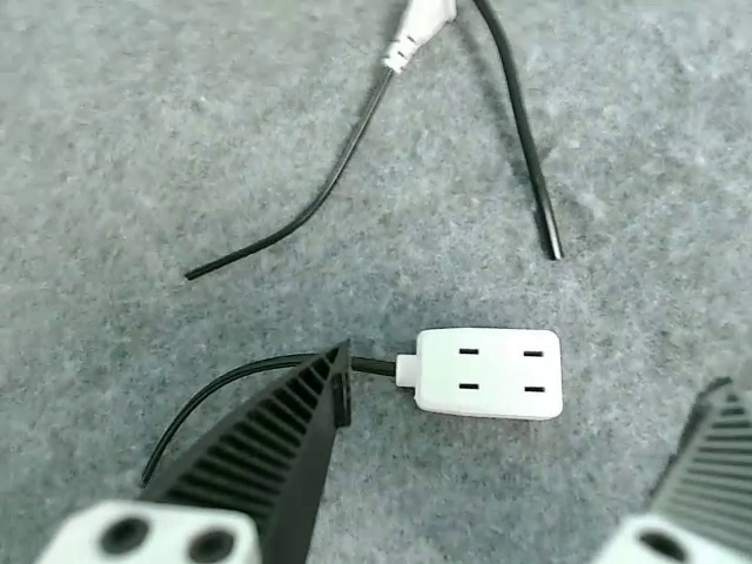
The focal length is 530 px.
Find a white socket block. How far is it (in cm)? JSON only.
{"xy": [488, 371], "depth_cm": 18.1}
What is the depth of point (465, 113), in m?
0.220
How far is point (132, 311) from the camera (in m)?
0.230
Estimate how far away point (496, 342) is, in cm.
18.4
